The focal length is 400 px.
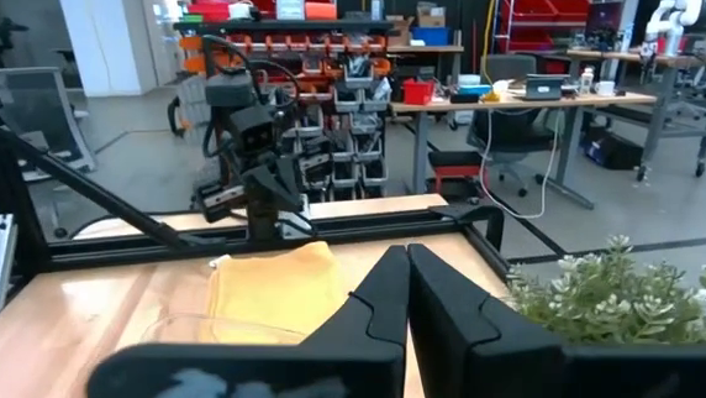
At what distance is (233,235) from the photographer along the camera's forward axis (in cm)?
70.7

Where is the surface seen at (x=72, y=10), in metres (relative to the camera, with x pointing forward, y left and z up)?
(4.451, 3.113, 2.090)

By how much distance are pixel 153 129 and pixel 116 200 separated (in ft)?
14.13

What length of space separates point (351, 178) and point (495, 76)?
134.0 cm

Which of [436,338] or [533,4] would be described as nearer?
[436,338]

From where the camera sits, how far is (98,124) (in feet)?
15.37

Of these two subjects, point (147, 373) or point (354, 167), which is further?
point (354, 167)

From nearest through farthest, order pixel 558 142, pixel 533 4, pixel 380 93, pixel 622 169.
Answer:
pixel 380 93 < pixel 558 142 < pixel 622 169 < pixel 533 4

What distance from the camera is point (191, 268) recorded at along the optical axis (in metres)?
0.65

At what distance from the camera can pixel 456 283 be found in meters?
0.08

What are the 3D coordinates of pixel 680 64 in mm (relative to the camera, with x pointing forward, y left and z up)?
(2741, -2351, 961)

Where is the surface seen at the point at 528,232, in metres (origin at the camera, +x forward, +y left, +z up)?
(2.343, -1.049, -0.201)

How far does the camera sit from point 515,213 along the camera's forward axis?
258.3cm

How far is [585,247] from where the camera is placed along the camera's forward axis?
2.17 meters

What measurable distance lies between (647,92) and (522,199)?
139.5 centimetres

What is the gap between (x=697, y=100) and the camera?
4.05 meters

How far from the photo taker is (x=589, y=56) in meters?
3.29

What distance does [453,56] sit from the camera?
12.831 feet

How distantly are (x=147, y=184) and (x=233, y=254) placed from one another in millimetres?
2706

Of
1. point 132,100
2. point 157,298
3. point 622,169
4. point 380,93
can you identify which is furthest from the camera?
point 132,100

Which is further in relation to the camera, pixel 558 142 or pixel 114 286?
pixel 558 142

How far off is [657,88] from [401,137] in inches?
83.88

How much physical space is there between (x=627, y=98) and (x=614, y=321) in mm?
2795
